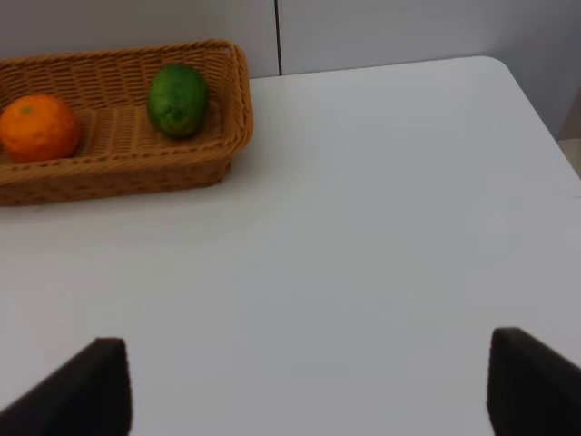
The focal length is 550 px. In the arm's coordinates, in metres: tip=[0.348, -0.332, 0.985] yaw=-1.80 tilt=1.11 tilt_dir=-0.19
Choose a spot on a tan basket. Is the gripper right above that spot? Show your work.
Tan basket: pixel (122, 158)
Spot straight below the gripper: below the picture
Offset right in the picture ~ -0.151 m
Offset up in the picture ~ 0.275 m
Picture right, in the arm's axes = (cos(yaw), sin(yaw)) = (cos(-1.80), sin(-1.80)) = (-0.227, -0.974)
Picture up, in the arm's axes = (-sin(yaw), cos(yaw)) = (0.974, -0.227)
Move = offset right * picture right + offset up * picture up = -0.151 * (-0.227, -0.974) + 0.275 * (0.974, -0.227) = (0.302, 0.085) m
Goal = tip + move = (0.348, -0.332) + (0.302, 0.085) = (0.650, -0.247) m
Distance to move = sqrt(0.302**2 + 0.085**2) = 0.314 m
Lined up (within 0.02 m)? 0.314 >= 0.02, so no
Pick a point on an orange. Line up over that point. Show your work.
Orange: pixel (39, 126)
Spot straight below the gripper: below the picture
Offset right in the picture ~ -0.233 m
Offset up in the picture ~ 0.320 m
Picture right, in the arm's axes = (cos(yaw), sin(yaw)) = (cos(-1.80), sin(-1.80)) = (-0.227, -0.974)
Picture up, in the arm's axes = (-sin(yaw), cos(yaw)) = (0.974, -0.227)
Move = offset right * picture right + offset up * picture up = -0.233 * (-0.227, -0.974) + 0.320 * (0.974, -0.227) = (0.365, 0.154) m
Goal = tip + move = (0.348, -0.332) + (0.365, 0.154) = (0.713, -0.178) m
Distance to move = sqrt(0.365**2 + 0.154**2) = 0.396 m
Lined up before the move (within 0.02 m)? 0.396 >= 0.02, so no
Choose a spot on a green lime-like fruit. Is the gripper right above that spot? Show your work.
Green lime-like fruit: pixel (178, 88)
Spot straight below the gripper: below the picture
Offset right in the picture ~ -0.115 m
Offset up in the picture ~ 0.356 m
Picture right, in the arm's axes = (cos(yaw), sin(yaw)) = (cos(-1.80), sin(-1.80)) = (-0.227, -0.974)
Picture up, in the arm's axes = (-sin(yaw), cos(yaw)) = (0.974, -0.227)
Move = offset right * picture right + offset up * picture up = -0.115 * (-0.227, -0.974) + 0.356 * (0.974, -0.227) = (0.373, 0.031) m
Goal = tip + move = (0.348, -0.332) + (0.373, 0.031) = (0.721, -0.301) m
Distance to move = sqrt(0.373**2 + 0.031**2) = 0.374 m
Lined up (within 0.02 m)? 0.374 >= 0.02, so no
